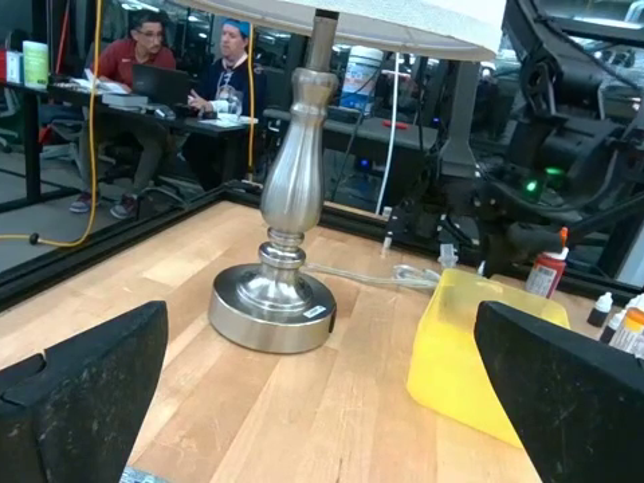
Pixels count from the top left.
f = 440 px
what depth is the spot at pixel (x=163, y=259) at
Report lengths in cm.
roughly 54.2 cm

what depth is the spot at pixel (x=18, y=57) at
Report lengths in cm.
roughly 206.3 cm

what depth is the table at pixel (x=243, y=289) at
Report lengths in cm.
roughly 43.2 cm

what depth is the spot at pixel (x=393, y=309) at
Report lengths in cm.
roughly 55.6 cm

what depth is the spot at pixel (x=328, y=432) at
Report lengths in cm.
roughly 33.0 cm

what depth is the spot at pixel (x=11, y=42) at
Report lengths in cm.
roughly 301.8 cm

